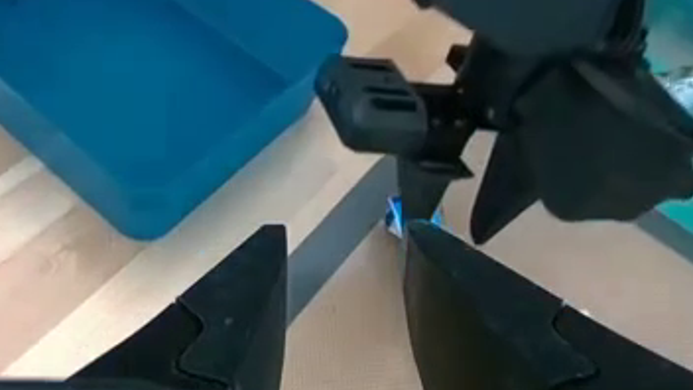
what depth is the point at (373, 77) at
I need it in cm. 27.5 cm
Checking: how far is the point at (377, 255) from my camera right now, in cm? 39.6 cm
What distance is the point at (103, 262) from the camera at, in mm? 342 mm
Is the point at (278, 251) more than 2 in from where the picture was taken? Yes
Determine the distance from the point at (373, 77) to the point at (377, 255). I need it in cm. 14.9 cm
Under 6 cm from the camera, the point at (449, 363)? No
